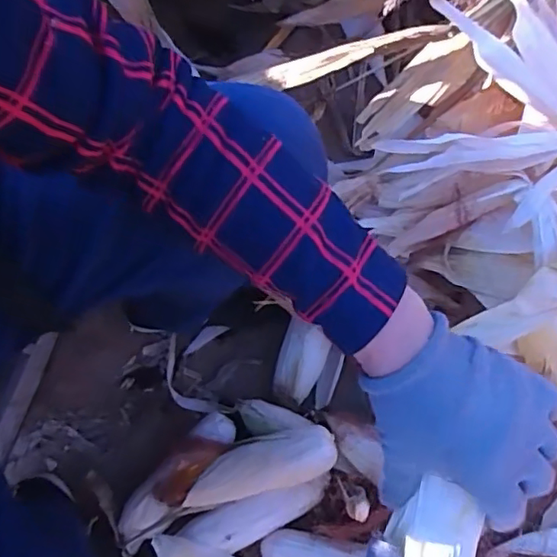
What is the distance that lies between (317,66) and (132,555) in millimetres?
574

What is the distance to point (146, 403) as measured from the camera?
748mm

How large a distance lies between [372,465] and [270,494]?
0.12 meters

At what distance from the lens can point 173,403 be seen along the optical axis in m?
0.75

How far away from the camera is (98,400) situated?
2.453ft

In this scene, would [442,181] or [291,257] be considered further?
[442,181]

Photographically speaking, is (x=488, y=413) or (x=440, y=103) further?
(x=440, y=103)

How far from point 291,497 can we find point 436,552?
1.123 ft

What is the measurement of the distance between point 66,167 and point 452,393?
0.799 feet

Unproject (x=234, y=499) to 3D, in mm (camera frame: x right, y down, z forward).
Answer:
(-49, 249, 642)

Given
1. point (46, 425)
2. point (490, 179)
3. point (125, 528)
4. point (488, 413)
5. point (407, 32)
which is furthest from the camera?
point (46, 425)

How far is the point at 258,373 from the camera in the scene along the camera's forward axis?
2.434ft

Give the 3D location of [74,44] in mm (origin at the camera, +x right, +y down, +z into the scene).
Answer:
(-91, -105, 255)

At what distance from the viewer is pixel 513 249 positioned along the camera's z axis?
2.098 ft

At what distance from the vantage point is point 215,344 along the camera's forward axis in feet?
2.51

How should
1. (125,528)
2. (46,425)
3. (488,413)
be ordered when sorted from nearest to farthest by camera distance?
1. (488,413)
2. (125,528)
3. (46,425)

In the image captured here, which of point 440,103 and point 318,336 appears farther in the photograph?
point 318,336

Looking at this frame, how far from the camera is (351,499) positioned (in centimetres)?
57.3

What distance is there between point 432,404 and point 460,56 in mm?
391

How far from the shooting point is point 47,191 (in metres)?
0.38

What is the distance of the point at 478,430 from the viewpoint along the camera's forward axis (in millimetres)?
308

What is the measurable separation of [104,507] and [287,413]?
0.24 metres

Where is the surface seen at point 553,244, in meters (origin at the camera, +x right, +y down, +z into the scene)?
(0.275, -0.034, 0.570)
